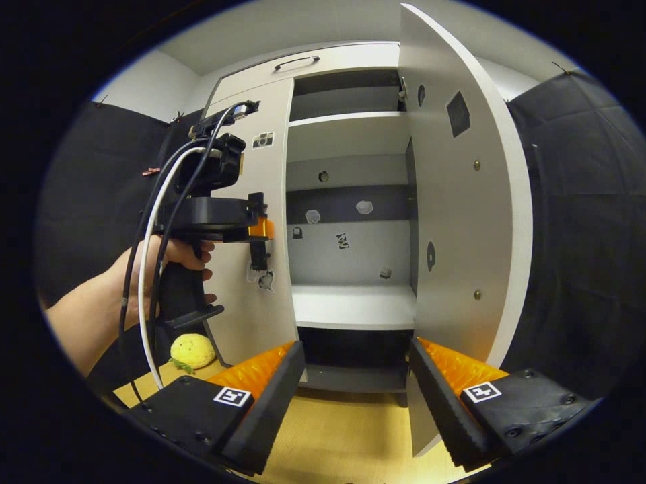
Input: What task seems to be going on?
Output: Opening or closing a cabinet door.
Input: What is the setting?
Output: An indoor space with a light wood-look floor and dark coverings on the walls.
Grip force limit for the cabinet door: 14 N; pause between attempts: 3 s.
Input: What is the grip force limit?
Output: 14 N
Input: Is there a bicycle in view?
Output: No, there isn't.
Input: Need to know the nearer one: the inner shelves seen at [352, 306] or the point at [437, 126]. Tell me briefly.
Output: The point at [437, 126], by the look of it.
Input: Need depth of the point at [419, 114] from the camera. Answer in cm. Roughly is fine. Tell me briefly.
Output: Close to 25 centimetres.
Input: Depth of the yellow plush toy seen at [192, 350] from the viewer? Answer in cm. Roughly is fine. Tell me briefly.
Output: About 49 centimetres from the camera.
